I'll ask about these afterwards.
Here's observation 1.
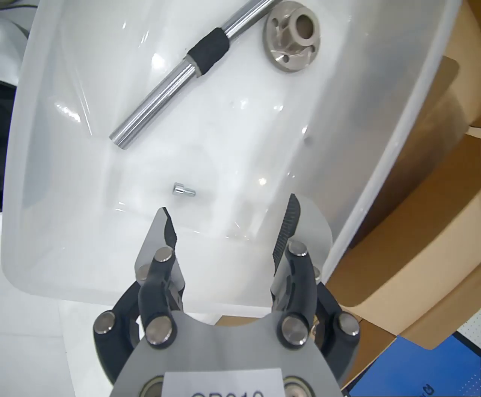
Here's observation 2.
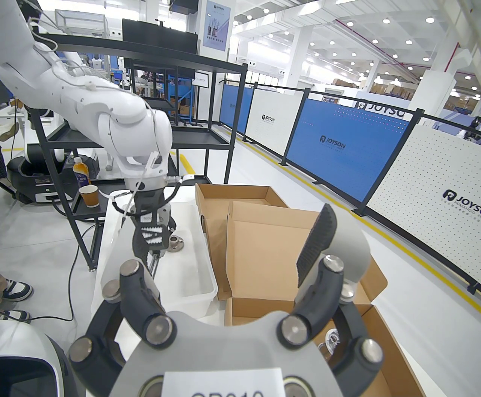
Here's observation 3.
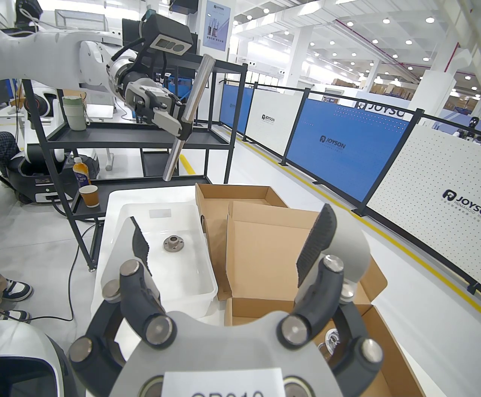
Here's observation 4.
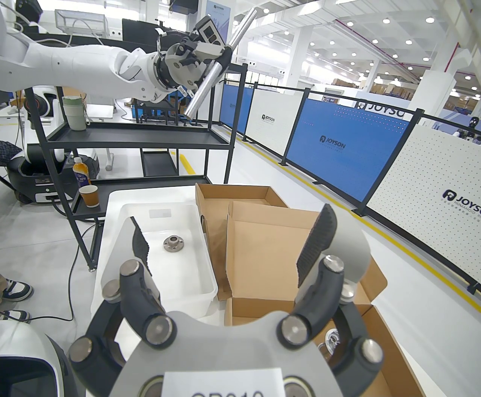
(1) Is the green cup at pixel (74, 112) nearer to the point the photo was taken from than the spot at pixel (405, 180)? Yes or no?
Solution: yes
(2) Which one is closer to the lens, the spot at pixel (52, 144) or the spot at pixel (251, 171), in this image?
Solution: the spot at pixel (52, 144)
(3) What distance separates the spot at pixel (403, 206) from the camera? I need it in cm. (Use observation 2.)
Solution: 164.6 cm
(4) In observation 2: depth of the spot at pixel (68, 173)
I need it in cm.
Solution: 137.0 cm
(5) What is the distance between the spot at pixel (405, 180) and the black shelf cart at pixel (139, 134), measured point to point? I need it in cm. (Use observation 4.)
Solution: 222.4 cm
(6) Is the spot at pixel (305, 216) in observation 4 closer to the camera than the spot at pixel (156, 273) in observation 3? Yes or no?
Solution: no
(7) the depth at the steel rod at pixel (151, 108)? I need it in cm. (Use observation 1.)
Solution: 15.5 cm
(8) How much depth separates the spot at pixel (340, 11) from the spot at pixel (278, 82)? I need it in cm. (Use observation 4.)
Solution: 204.1 cm
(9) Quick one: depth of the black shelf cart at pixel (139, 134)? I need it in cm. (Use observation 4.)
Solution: 90.2 cm
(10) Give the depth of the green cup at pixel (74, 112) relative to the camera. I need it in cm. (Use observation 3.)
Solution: 81.6 cm
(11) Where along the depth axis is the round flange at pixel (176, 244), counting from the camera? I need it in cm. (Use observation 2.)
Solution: 47.0 cm
